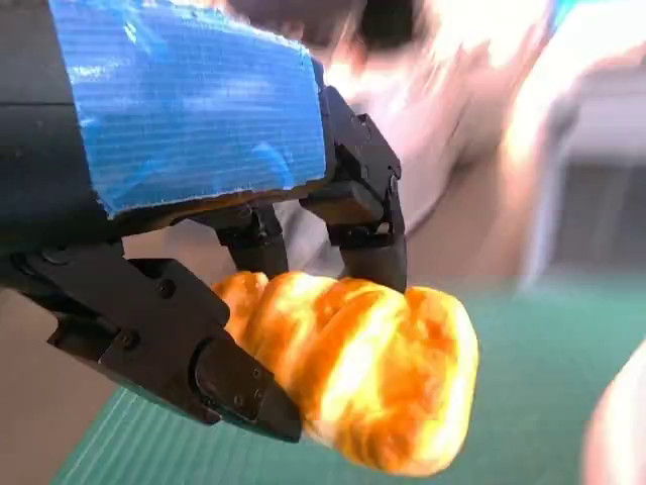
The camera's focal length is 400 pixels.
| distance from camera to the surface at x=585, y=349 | 27.1 cm. |
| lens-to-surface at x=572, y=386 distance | 24.4 cm. |
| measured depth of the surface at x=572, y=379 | 24.9 cm. |
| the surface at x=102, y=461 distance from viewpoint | 23.3 cm. |
